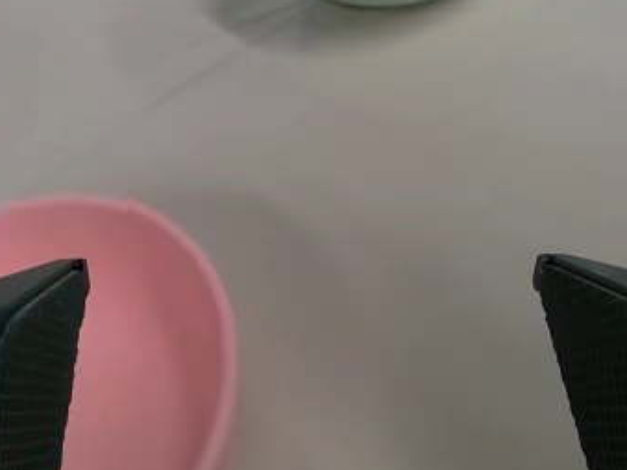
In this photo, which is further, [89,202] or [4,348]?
[89,202]

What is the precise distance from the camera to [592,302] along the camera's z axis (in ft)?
0.30

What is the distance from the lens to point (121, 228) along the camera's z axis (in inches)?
8.74

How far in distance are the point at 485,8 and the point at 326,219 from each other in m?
0.12

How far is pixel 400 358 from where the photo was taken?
0.690ft

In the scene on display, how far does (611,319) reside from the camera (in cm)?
8.6

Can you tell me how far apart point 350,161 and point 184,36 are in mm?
138

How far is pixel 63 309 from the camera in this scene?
0.09 meters

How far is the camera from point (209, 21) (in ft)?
1.19

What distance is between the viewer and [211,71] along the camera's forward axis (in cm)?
33.2

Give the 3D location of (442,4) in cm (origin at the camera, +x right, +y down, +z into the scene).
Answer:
(5.5, -9.9, 31.7)

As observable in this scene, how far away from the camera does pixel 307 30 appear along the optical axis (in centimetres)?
33.5

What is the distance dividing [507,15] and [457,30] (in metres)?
0.02

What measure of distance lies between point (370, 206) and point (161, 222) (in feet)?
0.25

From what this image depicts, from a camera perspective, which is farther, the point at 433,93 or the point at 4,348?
the point at 433,93

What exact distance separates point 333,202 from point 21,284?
18.0 cm

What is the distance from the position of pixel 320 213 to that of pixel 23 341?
186 mm

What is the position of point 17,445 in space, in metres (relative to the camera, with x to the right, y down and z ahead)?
(-0.030, 0.021, 0.071)

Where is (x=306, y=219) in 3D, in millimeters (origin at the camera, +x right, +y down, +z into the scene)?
(-3, -6, 254)

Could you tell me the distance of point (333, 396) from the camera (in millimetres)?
207
